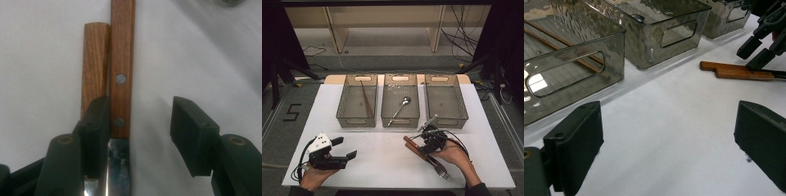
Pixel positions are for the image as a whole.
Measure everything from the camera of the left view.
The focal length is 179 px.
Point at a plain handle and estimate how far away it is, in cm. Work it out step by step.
Pixel: (95, 57)
Edges: (83, 69), (106, 70)
Size in the image = √((106 − 83)² + (70 − 69)²) = 23 px
Real size ≈ 1.5 cm
Distance = focal length × real size / size in the image = 179 × 1.5 / 23 = 11.7 cm
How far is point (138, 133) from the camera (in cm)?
11.6
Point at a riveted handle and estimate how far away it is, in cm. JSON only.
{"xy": [122, 61], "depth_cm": 11.0}
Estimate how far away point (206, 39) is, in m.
0.12
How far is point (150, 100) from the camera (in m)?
0.12
